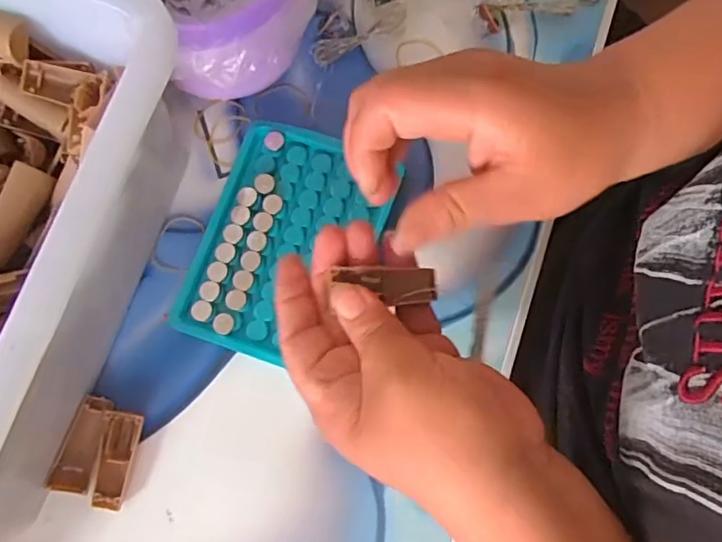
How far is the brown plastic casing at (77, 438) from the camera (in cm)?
29.6
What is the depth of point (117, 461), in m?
0.288
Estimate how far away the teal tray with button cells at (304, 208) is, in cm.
31.2
